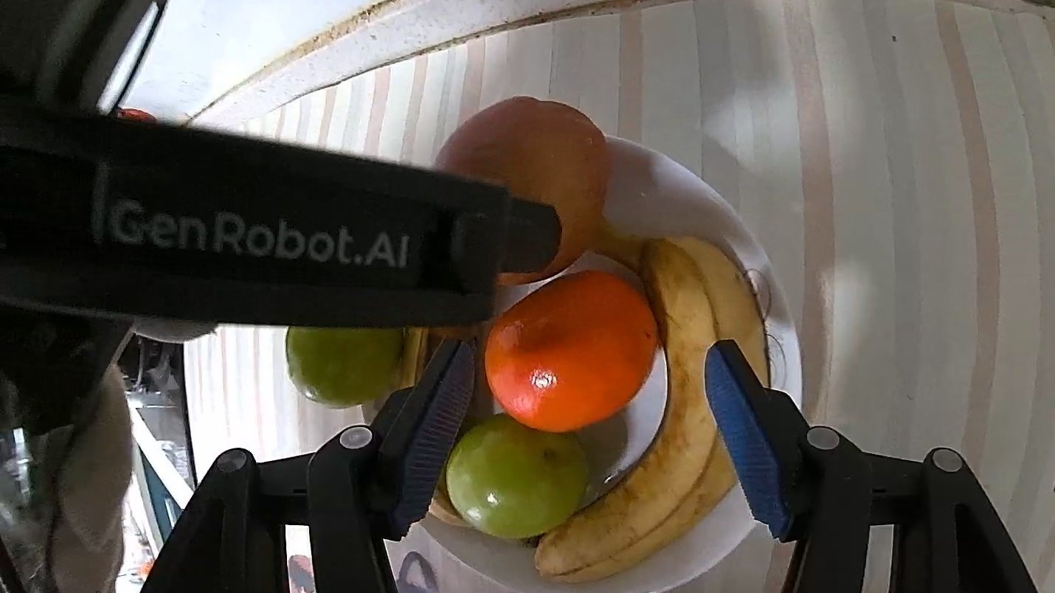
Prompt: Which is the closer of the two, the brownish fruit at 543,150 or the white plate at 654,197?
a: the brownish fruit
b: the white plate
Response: a

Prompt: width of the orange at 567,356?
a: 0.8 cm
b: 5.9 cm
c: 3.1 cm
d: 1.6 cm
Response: b

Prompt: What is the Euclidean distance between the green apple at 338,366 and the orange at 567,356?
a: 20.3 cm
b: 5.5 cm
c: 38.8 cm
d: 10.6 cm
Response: d

